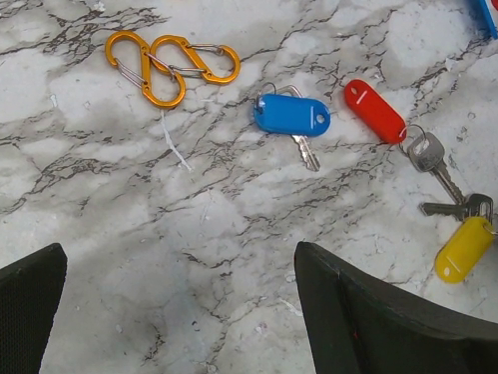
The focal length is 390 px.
Q1. Would moving the red-tagged key at [365, 100] a bit to the right, as the camera sees it, bring it sideways closer to the orange clip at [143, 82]? Format: JSON
A1. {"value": "no"}

Q2. Which side of the yellow-tagged key at [471, 240] needs a block so the orange clip can't slide sideways into it, right or left, from the camera's view? Format: JSON
A2. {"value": "left"}

Q3. If things can only be pushed leftward in the camera's view, which of the red-tagged key at [365, 100] or the glossy blue-tagged key at [278, 113] should be pushed to widen the gap between them? Format: JSON
A3. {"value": "the glossy blue-tagged key"}

Q4. Would a sideways shift to the camera's right take the gripper away from or toward the yellow-tagged key at [471, 240]? Format: JSON
A4. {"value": "toward"}

